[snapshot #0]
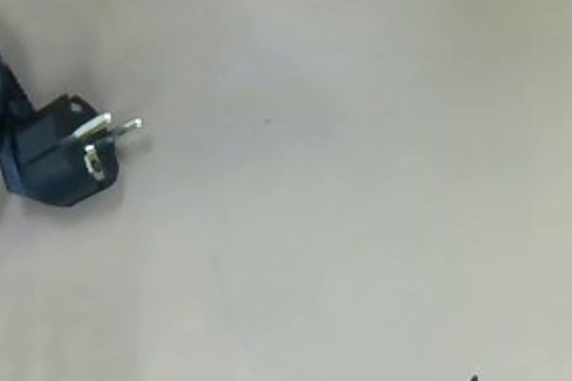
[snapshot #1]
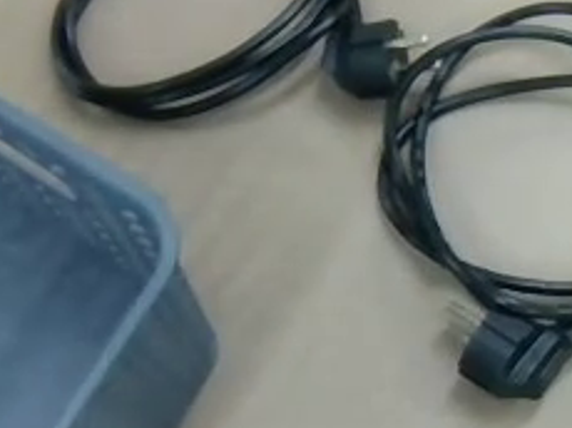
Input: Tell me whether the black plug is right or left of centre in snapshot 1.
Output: Right.
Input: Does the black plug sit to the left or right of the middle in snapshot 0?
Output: Left.
